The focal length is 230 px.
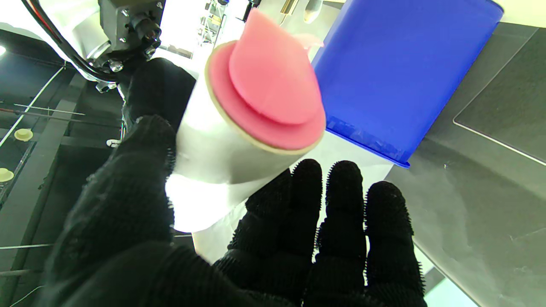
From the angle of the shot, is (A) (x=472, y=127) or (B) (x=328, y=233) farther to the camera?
(A) (x=472, y=127)

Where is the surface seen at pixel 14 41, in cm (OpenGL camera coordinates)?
(-380.8, 178.8, -342.5)

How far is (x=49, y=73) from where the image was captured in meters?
3.585

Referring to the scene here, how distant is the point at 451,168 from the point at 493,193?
0.068 metres

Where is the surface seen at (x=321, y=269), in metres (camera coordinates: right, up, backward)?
(0.024, -0.048, -0.101)

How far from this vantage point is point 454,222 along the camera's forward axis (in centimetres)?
38.7

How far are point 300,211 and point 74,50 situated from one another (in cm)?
22.0

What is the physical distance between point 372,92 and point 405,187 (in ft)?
0.748

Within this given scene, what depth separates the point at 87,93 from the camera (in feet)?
12.423

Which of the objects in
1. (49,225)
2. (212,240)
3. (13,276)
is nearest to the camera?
(212,240)

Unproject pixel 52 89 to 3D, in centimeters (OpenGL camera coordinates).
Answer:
(-322.0, 105.3, -345.1)

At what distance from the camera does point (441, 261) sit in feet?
1.279

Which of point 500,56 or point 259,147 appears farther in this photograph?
point 500,56

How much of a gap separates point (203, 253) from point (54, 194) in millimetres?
2595

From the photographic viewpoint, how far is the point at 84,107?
3.601 m

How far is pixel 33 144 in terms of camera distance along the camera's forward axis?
2.764 m

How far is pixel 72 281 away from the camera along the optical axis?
2.03 inches

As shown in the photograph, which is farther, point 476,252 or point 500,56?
point 500,56

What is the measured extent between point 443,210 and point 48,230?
3.330 meters

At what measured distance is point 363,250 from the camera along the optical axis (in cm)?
10.7

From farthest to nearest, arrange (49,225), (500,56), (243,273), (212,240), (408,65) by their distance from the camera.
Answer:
(49,225) > (212,240) > (500,56) > (408,65) > (243,273)

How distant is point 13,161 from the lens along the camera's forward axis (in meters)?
2.514

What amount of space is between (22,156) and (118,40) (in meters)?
3.614
